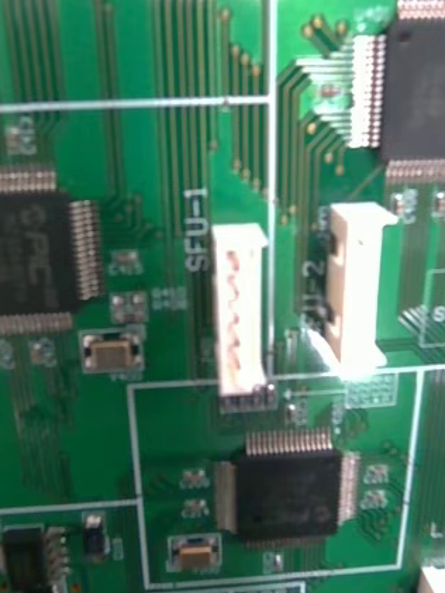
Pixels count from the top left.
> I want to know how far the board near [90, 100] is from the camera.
In this image, the depth of the board near [90, 100] is roughly 4.0 centimetres.
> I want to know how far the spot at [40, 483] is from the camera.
In this image, the depth of the spot at [40, 483] is roughly 5.2 centimetres.
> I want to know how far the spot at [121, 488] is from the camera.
In this image, the depth of the spot at [121, 488] is roughly 5.3 centimetres.
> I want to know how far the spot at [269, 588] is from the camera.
In this image, the depth of the spot at [269, 588] is roughly 5.9 centimetres.
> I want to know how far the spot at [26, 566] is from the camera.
In this image, the depth of the spot at [26, 566] is roughly 5.4 centimetres.
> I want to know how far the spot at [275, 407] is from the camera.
In this image, the depth of the spot at [275, 407] is roughly 5.1 centimetres.
